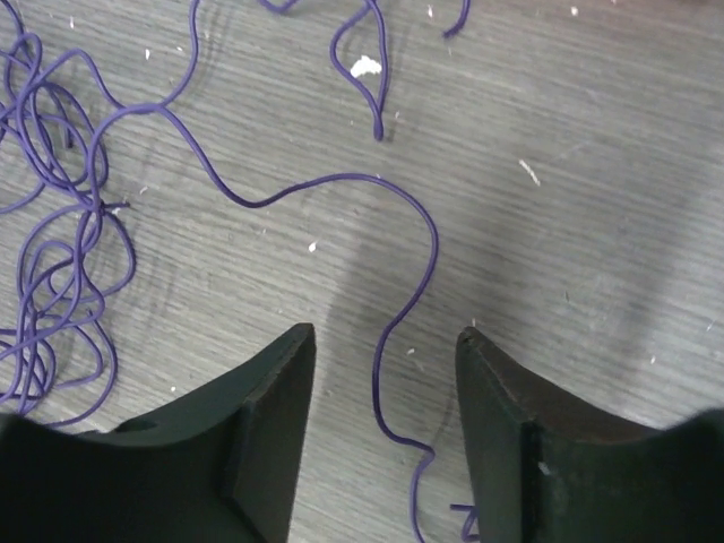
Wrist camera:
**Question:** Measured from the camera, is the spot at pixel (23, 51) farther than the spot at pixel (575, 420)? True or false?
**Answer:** True.

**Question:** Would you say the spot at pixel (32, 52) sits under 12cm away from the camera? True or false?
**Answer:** False.

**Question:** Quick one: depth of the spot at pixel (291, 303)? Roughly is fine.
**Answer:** 18cm, roughly.

